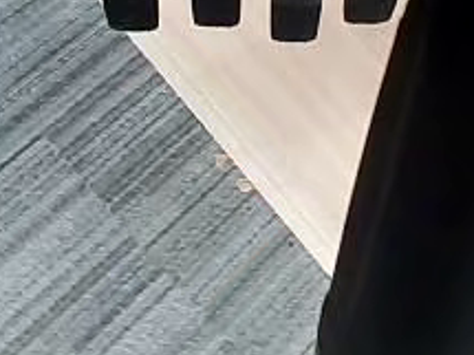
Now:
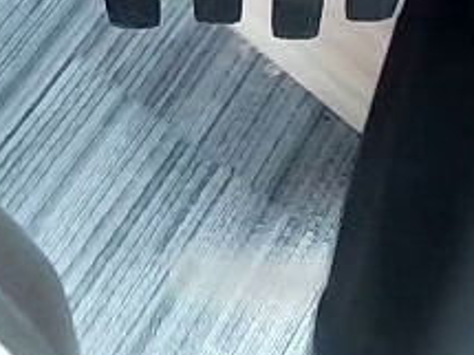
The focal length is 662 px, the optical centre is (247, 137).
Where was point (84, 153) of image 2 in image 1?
[27, 234]
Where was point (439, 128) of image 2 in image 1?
on the gripper
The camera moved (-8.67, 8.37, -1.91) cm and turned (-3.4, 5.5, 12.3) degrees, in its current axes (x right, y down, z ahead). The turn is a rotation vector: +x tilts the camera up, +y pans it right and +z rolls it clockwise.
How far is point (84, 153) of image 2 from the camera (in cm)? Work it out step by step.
In image 1: (27, 234)
Lens distortion: small
With the camera's turn undone = (27, 234) rotated by (3.4, -5.5, -12.3) degrees = (-21, 250)
Shift in x = -21 - 84 = -105 px
Pixels from centre = -21 - 247 = -268 px
Depth = (focal length * move right - pixels from centre * move ahead) / shift = (662 * (-8.67) - (-268) * (-1.91)) / (-105) = (-5739.54 - 511.88) / (-105) = -6251.42 / (-105) = 59.5 cm
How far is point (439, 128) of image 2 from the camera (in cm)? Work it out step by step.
In image 1: it moves with the camera, so can't triangulate
Depth by eye: about 4.9 cm
